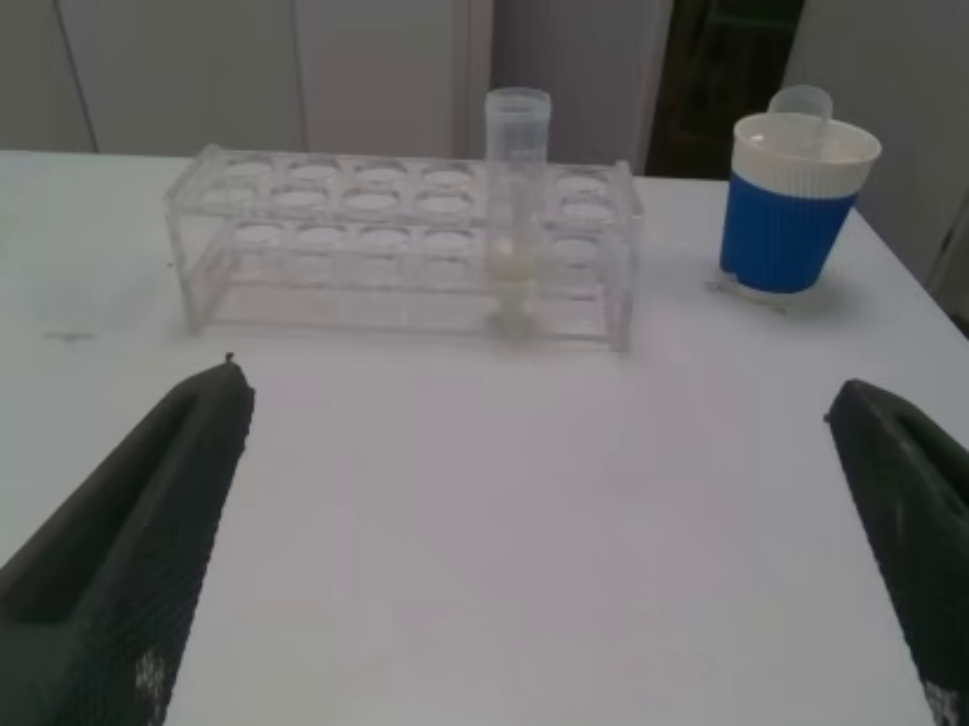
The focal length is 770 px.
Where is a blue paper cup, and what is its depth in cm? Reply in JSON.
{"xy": [798, 177], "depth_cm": 40.3}
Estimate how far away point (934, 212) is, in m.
1.517
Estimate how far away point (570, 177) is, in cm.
41.9
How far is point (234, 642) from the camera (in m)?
0.269
